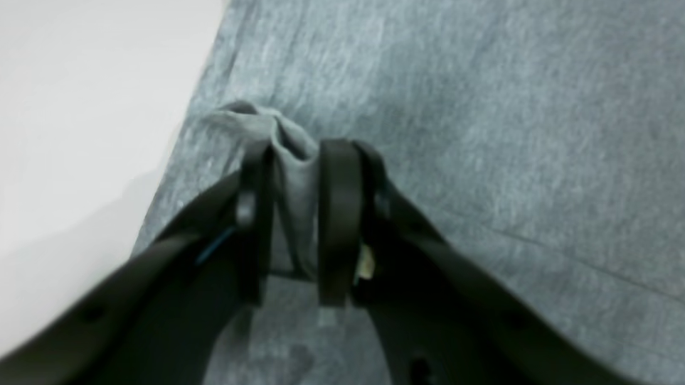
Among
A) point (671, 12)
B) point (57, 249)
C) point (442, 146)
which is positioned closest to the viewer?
point (57, 249)

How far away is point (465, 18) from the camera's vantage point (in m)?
0.189

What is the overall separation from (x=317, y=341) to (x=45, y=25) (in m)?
0.156

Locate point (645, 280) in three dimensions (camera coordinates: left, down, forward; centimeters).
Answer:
(-18.1, 5.3, 24.5)

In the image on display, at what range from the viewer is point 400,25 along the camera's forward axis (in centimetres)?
17.3

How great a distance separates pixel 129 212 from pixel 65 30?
0.069 meters

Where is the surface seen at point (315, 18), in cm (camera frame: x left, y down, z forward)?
(1.1, -7.1, 15.7)

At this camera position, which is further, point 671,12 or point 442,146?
point 671,12

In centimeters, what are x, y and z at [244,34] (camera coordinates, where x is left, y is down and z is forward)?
(3.8, -6.1, 14.7)

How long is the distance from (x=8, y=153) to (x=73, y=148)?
0.066 ft

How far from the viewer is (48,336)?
0.055 meters

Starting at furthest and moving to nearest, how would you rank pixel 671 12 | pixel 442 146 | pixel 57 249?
pixel 671 12 → pixel 442 146 → pixel 57 249

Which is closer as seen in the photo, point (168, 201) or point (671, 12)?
point (168, 201)

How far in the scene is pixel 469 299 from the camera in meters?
0.068

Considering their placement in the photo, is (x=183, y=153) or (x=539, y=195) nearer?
(x=183, y=153)

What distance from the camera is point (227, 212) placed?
0.298 ft

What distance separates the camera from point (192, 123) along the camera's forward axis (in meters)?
0.139

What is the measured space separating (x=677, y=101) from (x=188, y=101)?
295 mm

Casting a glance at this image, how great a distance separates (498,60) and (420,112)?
5.5cm

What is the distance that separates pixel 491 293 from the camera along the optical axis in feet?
0.231

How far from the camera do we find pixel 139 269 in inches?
2.74

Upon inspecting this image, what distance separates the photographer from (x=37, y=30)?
12.6 centimetres

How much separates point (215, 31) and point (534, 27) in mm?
163
